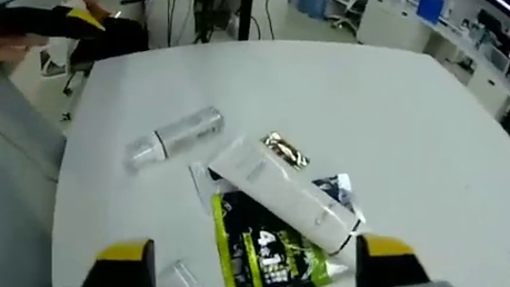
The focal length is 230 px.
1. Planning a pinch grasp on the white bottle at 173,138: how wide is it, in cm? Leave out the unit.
3.6
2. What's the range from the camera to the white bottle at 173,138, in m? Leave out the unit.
0.247
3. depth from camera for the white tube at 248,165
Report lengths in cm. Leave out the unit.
23.4
